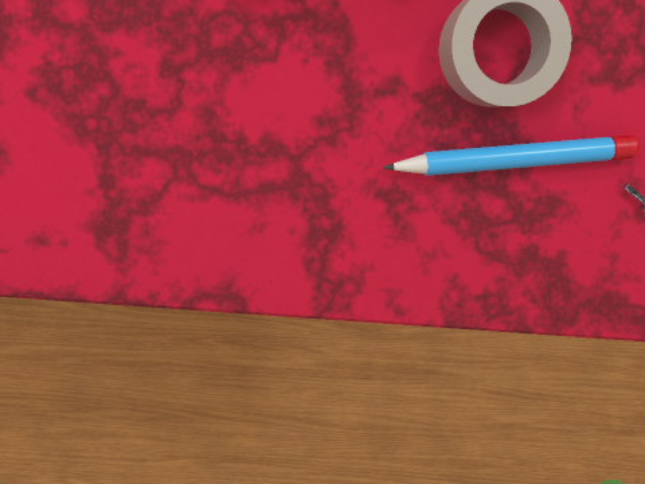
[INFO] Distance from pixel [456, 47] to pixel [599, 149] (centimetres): 8 cm
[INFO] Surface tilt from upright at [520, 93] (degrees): 90°
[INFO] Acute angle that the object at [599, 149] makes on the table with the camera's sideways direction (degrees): 4°
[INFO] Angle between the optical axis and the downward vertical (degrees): 13°
